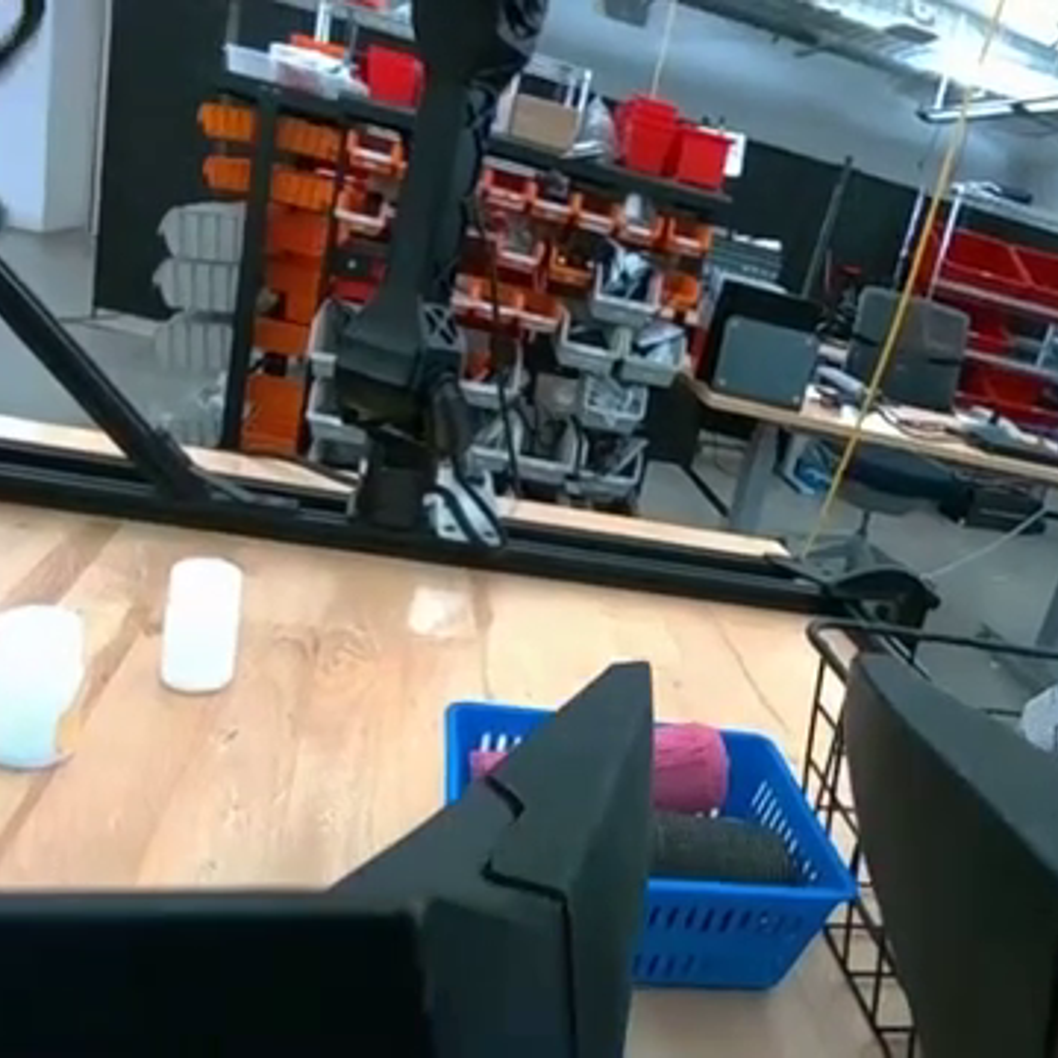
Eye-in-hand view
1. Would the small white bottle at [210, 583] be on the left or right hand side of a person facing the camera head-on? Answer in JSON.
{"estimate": "right"}
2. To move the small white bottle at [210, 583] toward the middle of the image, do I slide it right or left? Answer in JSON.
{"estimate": "right"}
